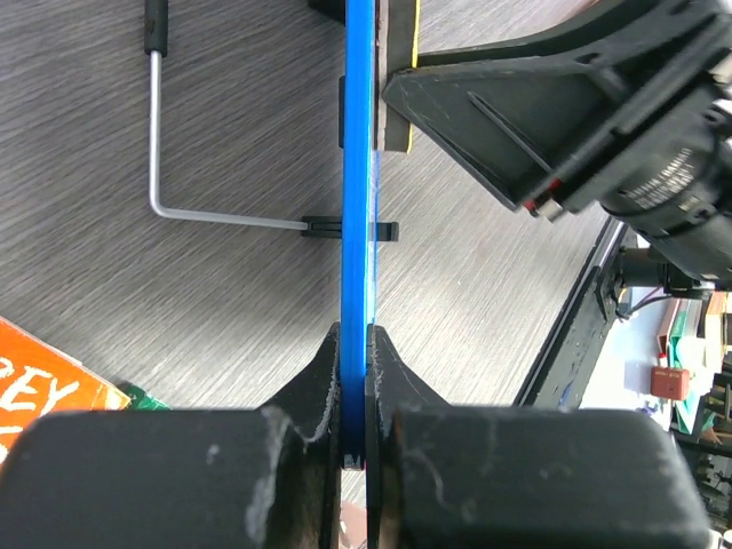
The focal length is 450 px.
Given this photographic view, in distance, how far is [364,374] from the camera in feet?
0.337

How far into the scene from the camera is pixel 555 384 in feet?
1.885

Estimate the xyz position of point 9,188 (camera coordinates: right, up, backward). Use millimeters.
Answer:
(-149, 37, -185)

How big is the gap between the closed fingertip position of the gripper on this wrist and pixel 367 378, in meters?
0.050

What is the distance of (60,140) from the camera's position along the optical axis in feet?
0.644

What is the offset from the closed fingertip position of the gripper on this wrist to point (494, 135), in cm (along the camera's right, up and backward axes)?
(6.1, 8.2, -5.3)

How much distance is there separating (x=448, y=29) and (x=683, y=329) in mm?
872

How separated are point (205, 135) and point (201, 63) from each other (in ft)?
0.126

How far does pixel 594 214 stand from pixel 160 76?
62.6 centimetres

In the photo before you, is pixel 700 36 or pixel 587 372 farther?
pixel 587 372

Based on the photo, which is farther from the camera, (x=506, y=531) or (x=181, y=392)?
(x=181, y=392)

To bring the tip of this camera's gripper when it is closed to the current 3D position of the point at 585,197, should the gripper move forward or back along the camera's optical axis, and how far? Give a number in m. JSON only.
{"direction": "forward", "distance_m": 0.053}

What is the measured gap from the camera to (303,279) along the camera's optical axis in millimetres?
293

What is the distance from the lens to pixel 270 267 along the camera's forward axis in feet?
0.902

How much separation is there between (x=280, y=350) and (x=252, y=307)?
35mm

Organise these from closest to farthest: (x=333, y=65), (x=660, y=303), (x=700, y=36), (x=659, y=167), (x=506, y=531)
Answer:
(x=506, y=531)
(x=700, y=36)
(x=659, y=167)
(x=333, y=65)
(x=660, y=303)

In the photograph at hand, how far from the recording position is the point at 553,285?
1.862 feet

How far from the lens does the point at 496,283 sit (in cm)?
46.7

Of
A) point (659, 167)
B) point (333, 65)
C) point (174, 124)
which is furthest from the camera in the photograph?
point (333, 65)

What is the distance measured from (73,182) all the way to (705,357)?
1140 millimetres

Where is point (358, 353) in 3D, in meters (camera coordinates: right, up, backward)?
(-0.002, -0.017, -0.102)

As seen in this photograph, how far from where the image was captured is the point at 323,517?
6.7cm

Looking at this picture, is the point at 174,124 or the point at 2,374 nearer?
the point at 2,374

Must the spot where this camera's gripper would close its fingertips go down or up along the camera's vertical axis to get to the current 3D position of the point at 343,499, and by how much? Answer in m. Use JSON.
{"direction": "down", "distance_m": 0.142}

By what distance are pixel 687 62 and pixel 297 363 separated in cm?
24.7

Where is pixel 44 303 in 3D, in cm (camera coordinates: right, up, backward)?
(-14.1, -1.2, -19.4)

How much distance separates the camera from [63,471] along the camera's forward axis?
0.031 metres
